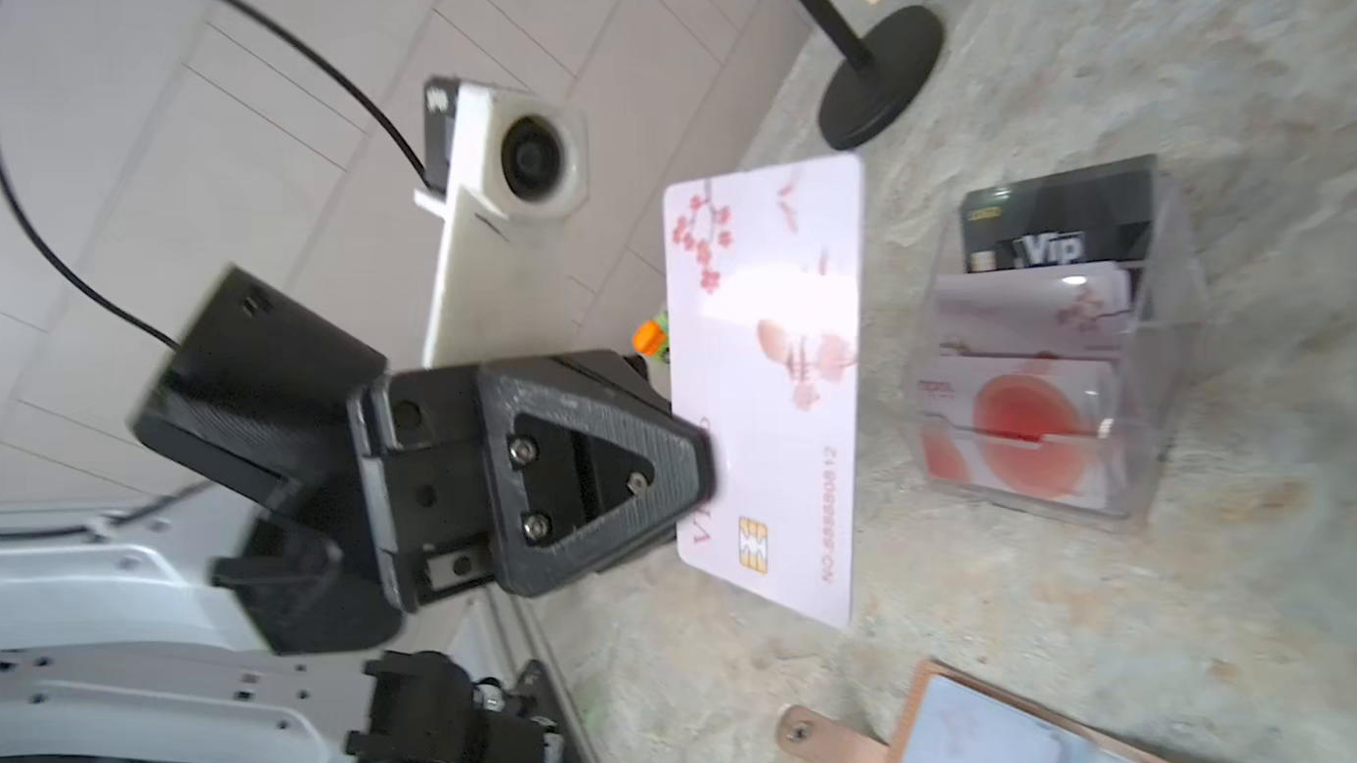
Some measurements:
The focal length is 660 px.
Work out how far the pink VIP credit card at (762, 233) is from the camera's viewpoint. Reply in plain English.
Around 14.1 cm.

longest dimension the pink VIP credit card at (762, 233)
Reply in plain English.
9.2 cm end to end.

